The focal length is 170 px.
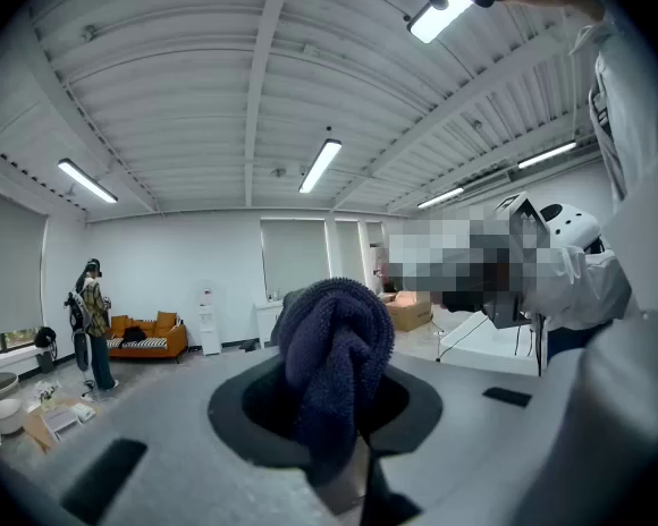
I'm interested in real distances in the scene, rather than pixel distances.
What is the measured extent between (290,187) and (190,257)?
7.603 ft

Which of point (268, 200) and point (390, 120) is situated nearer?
point (390, 120)

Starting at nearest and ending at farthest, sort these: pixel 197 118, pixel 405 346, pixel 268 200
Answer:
1. pixel 197 118
2. pixel 405 346
3. pixel 268 200

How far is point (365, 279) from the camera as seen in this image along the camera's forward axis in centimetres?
432.1

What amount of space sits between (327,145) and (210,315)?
303.1 cm

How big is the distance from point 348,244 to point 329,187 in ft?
5.051

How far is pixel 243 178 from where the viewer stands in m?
2.387

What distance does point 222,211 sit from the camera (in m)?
2.991

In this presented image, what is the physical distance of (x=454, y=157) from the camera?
90.72 inches

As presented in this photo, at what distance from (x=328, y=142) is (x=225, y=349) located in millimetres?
3552

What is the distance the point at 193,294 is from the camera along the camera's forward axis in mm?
2570

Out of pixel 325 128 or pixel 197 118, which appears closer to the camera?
pixel 197 118

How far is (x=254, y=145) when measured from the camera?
5.747ft

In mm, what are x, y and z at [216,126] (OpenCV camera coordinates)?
(-1173, -1452, 1290)

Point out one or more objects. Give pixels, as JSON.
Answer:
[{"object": "cloth", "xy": [334, 350]}]

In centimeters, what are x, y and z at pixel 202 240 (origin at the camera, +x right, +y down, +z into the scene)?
(-239.4, -41.6, 275.9)

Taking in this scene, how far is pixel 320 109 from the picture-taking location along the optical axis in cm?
139.9

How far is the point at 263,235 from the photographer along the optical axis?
11.015 feet
